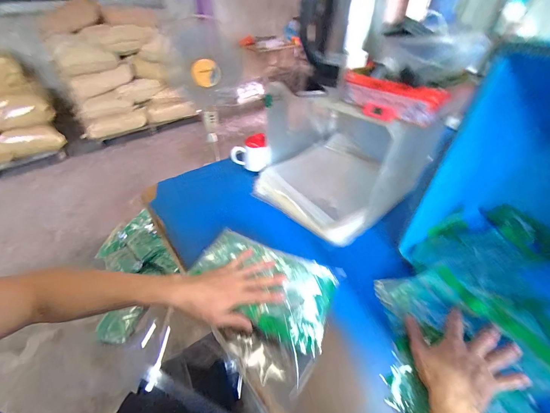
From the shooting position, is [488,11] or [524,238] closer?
[524,238]

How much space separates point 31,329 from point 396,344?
4.721 feet

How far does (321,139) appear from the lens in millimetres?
898

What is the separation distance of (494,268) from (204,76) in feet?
4.28

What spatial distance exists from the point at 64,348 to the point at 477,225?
5.157 feet

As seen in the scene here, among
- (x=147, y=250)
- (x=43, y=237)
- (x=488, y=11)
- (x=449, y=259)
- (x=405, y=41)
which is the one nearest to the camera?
(x=405, y=41)

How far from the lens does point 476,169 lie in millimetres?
594

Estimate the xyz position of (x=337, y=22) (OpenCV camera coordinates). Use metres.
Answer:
(0.138, -0.409, 0.546)

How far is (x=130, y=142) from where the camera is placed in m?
2.38

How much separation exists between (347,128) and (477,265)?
519 millimetres

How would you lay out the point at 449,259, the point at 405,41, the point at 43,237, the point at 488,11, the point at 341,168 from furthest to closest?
the point at 43,237 > the point at 488,11 > the point at 341,168 > the point at 449,259 > the point at 405,41

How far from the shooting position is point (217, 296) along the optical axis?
1.383ft

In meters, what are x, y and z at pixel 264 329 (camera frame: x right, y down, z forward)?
(-0.019, 0.209, 0.417)

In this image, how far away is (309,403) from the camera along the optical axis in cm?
36.7

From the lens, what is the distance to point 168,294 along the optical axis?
0.40m

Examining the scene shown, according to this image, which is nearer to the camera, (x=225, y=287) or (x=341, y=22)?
(x=225, y=287)

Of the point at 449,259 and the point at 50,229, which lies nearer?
the point at 449,259

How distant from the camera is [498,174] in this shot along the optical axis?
0.59 m

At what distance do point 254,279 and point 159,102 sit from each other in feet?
8.73

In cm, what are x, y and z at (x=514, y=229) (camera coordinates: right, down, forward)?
(56.0, 5.3, 57.3)

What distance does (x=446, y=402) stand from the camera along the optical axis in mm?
312

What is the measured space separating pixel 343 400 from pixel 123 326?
45.02 inches

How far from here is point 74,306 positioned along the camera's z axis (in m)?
0.37
